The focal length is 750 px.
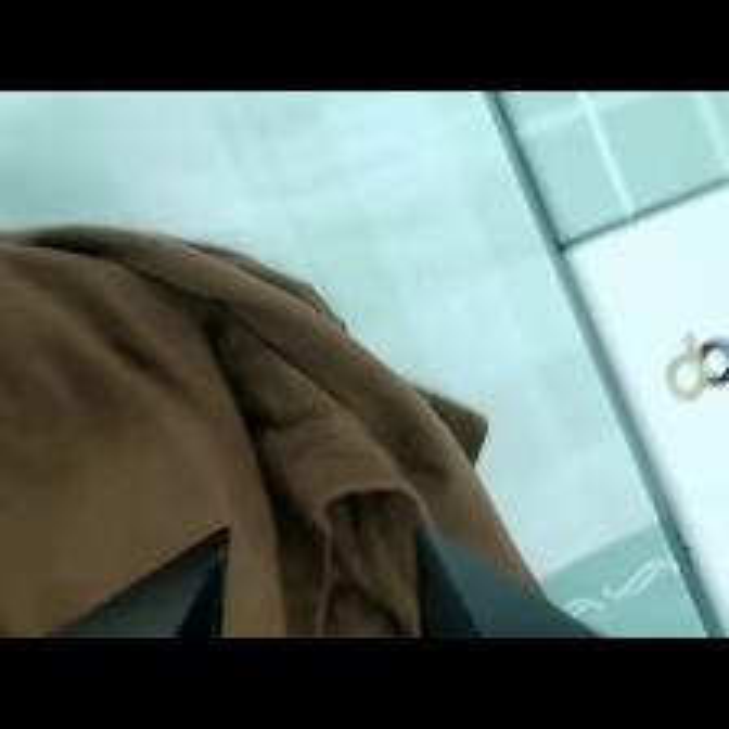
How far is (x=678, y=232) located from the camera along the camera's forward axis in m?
0.33

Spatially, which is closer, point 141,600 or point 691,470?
point 141,600

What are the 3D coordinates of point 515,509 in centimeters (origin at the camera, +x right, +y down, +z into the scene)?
(8.6, 4.5, 32.2)

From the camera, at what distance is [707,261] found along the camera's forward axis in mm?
334

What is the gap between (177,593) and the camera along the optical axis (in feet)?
0.49

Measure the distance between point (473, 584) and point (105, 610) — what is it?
0.07 m

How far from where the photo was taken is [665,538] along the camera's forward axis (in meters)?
0.34

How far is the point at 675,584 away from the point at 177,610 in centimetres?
27.2

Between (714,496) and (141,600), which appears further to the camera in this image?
(714,496)

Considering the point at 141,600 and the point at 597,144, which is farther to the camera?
the point at 597,144

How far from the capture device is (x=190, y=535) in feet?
0.89

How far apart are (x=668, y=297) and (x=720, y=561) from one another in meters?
0.12

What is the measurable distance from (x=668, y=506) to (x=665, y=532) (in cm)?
1.2

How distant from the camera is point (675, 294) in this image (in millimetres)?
333

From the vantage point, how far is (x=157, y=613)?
0.457ft

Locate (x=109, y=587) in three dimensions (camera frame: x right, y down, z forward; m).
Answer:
(-0.073, 0.064, 0.263)

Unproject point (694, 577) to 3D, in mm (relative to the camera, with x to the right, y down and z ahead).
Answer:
(171, 78, 338)

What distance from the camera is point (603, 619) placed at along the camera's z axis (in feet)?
1.08

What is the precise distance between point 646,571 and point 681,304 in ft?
0.39

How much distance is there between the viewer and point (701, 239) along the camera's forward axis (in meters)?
0.33

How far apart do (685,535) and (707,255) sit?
12.6 cm
